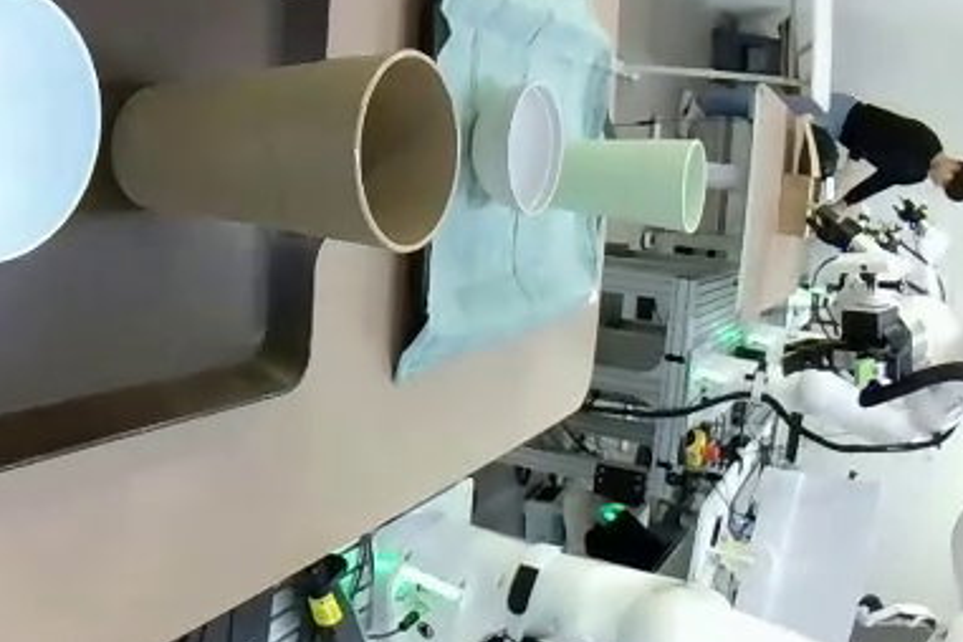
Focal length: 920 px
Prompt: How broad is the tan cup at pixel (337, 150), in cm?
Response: About 7 centimeters.

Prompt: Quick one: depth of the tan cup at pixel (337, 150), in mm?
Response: The tan cup at pixel (337, 150) sits about 354 millimeters away.

